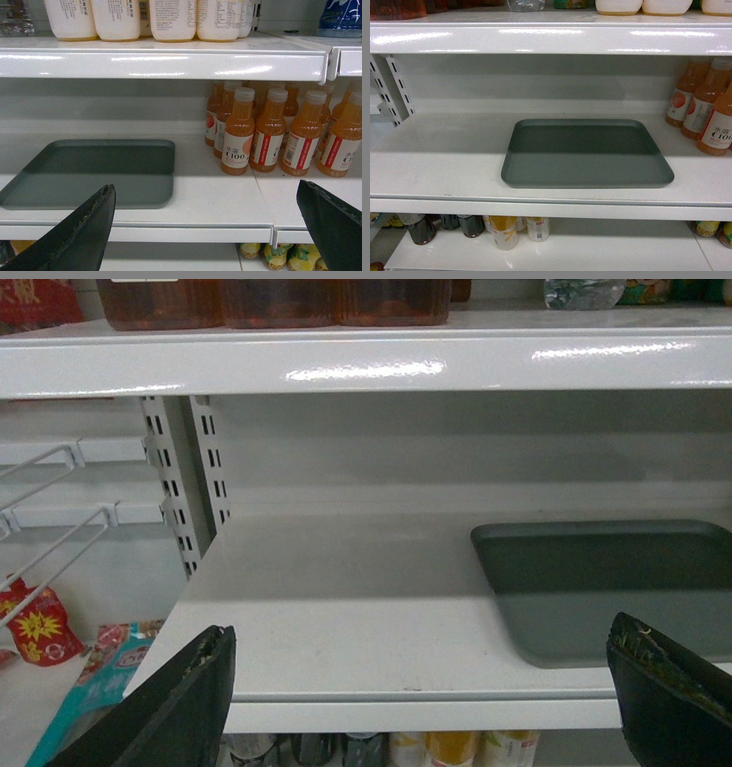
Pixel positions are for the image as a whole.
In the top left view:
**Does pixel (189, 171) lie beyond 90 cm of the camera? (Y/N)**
N

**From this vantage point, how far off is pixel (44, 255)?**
~6.1 cm

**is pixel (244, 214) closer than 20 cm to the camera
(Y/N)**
N

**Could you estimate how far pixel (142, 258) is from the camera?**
~65.0 cm

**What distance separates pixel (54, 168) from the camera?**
~54.3 cm

